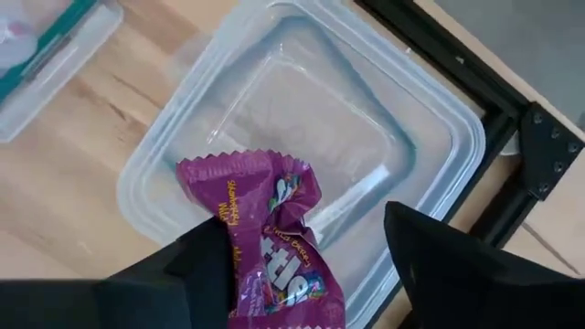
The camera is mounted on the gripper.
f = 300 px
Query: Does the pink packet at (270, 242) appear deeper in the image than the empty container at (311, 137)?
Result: no
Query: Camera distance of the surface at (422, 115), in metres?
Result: The surface at (422, 115) sits about 0.237 metres away.
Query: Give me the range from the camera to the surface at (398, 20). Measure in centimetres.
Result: The surface at (398, 20) sits about 22.8 centimetres away.
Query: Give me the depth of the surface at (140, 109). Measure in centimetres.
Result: Depth: 23.0 centimetres.
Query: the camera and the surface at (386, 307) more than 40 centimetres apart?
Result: no
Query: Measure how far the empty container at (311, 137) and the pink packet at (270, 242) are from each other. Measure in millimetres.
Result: About 154 millimetres, straight-line.
